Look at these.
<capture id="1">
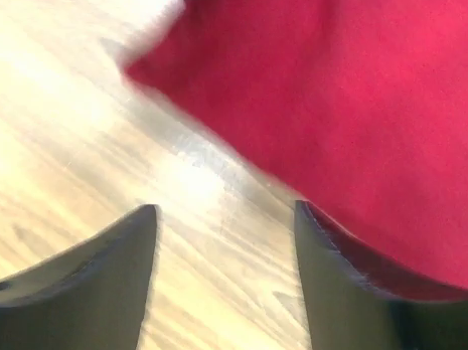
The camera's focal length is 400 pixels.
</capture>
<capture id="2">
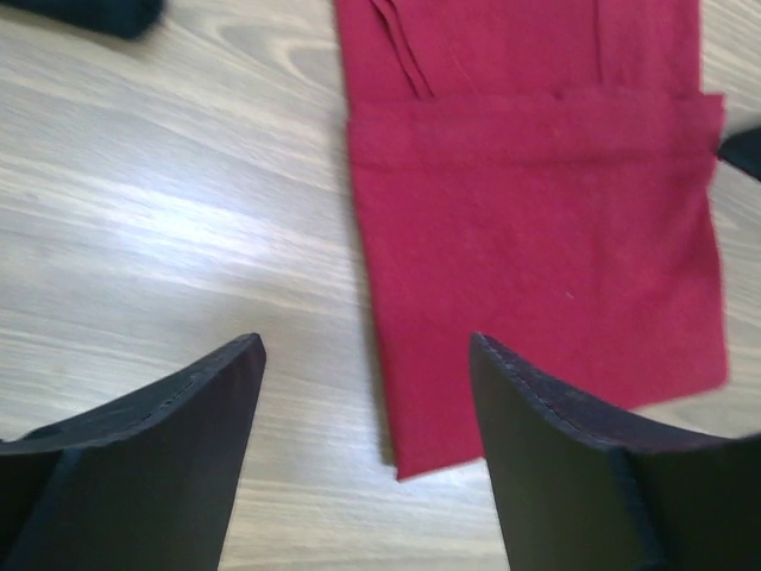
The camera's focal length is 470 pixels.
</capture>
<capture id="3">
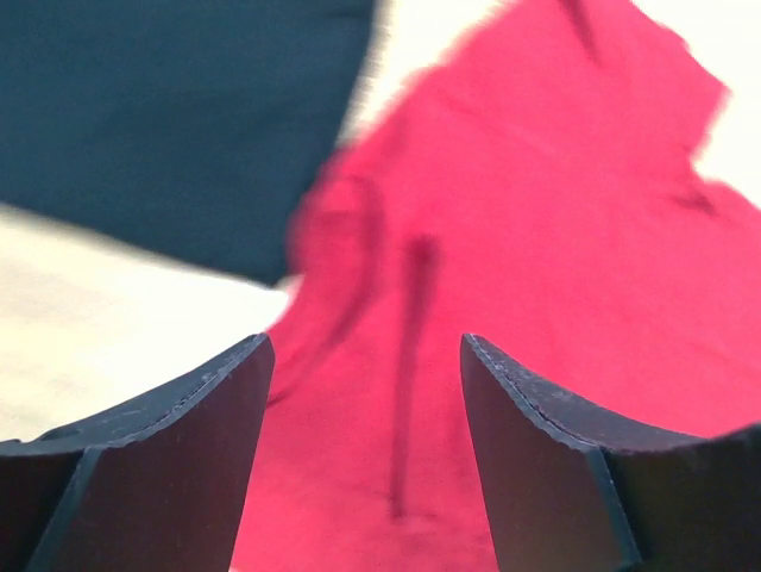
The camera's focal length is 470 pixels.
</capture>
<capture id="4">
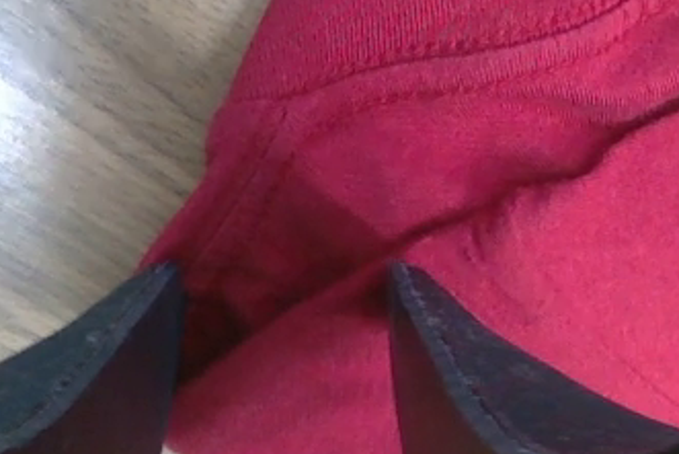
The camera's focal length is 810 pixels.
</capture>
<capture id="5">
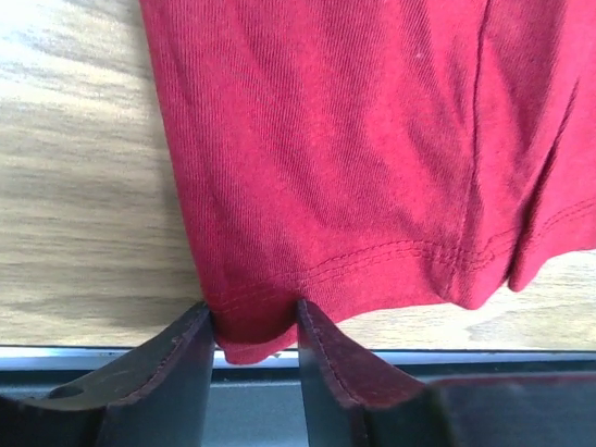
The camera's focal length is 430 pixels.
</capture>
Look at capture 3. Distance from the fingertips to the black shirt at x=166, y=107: 22.8 cm.
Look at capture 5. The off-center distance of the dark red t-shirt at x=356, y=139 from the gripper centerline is 3.0 cm to the right.
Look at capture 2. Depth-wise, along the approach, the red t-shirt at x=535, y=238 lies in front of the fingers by 12.3 cm.
